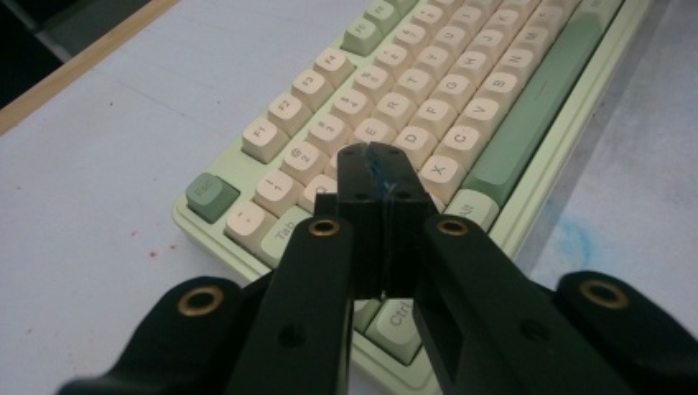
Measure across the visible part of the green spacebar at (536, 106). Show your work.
Physical span ~ 1.7 cm
Endpoints: (521, 96), (554, 118)
Span in pixels = sqrt((554 - 521)**2 + (118 - 96)**2) = 40 px
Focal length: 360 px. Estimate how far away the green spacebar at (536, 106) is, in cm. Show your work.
Depth = focal length * physical span / span in pixels = 360 * 1.7 / 40 = 15.3 cm
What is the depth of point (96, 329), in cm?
17.7
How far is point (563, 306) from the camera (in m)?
0.062
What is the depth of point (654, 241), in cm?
14.3
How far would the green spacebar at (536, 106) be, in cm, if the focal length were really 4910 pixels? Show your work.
Depth = focal length * physical span / span in pixels = 4910 * 1.7 / 40 = 208.7 cm
